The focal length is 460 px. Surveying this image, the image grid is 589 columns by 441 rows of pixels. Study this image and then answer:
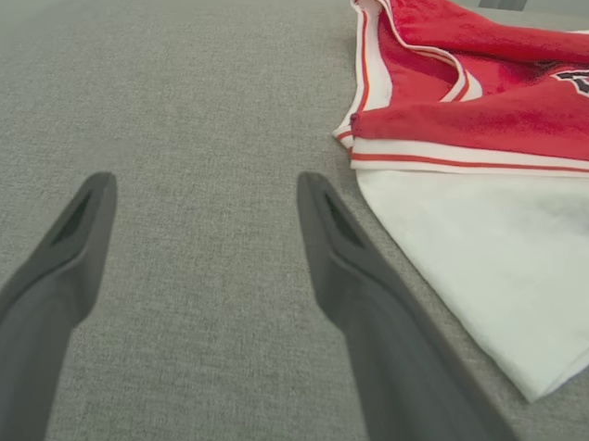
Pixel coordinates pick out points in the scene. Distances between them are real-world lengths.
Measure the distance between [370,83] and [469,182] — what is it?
0.335 ft

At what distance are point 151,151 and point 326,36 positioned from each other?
0.20 meters

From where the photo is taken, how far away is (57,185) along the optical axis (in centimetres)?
22.8

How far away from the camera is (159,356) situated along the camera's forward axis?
186mm

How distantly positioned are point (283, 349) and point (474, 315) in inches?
3.20

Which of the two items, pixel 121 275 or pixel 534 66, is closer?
pixel 121 275

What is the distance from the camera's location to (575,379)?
0.21 m

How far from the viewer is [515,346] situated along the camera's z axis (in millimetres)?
208

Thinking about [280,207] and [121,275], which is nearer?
[121,275]

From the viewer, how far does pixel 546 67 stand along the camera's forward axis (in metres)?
0.33

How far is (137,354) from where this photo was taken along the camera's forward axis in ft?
0.60

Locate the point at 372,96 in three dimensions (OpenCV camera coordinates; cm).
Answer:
(5.0, -8.0, 30.3)

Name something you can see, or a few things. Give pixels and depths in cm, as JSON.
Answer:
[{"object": "white sleeve", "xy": [535, 270], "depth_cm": 23.1}]

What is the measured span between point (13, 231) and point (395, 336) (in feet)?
0.66

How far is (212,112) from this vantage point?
0.28 m

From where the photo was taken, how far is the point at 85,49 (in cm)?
33.4

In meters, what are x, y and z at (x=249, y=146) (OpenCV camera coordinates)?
(-0.025, -0.043, 0.264)

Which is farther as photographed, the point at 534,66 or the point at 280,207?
the point at 534,66
